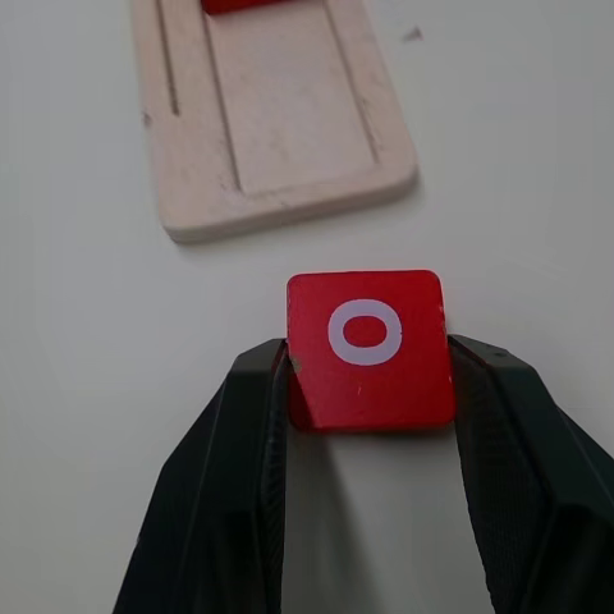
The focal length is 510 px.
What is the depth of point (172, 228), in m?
0.106
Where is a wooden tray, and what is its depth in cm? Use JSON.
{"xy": [273, 115], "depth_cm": 11.5}
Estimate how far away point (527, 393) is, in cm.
7.2
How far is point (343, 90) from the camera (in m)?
0.117
